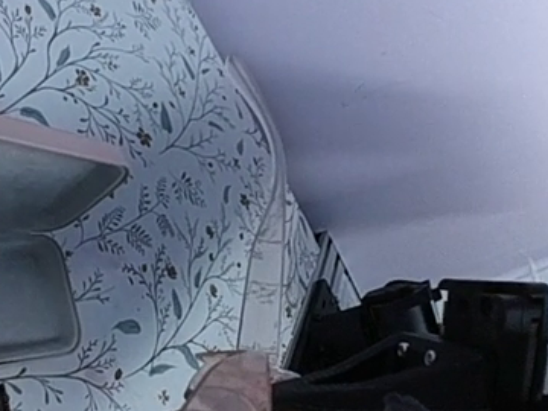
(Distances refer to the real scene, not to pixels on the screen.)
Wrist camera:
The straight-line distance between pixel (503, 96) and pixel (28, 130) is 608 mm.
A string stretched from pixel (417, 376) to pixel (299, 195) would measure 575 mm.
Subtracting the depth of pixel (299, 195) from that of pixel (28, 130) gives -548 mm.
